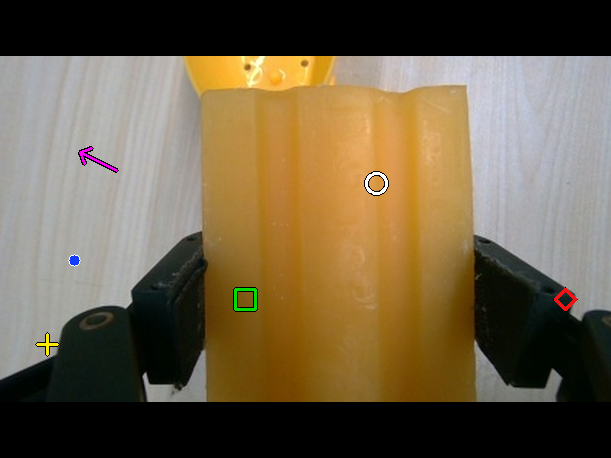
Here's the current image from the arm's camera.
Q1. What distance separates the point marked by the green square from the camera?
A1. 78 millimeters

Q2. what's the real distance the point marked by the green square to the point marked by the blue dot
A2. 185 millimeters

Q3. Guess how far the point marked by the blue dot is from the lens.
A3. 204 millimeters

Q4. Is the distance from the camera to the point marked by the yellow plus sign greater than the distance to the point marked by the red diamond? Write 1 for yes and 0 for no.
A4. 1

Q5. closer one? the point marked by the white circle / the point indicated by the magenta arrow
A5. the point marked by the white circle

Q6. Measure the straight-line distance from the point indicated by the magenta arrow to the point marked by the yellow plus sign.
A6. 127 millimeters

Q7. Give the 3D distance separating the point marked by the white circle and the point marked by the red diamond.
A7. 45 millimeters

